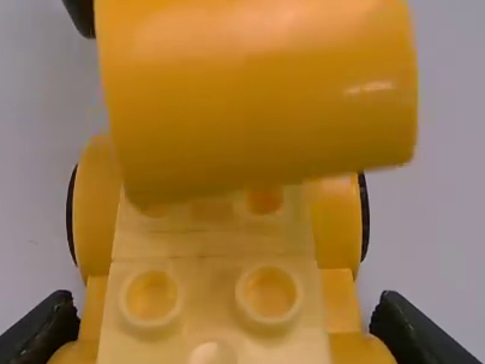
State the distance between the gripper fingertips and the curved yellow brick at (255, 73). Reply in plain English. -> The Euclidean distance from the gripper fingertips to the curved yellow brick at (255, 73) is 0.061 metres.
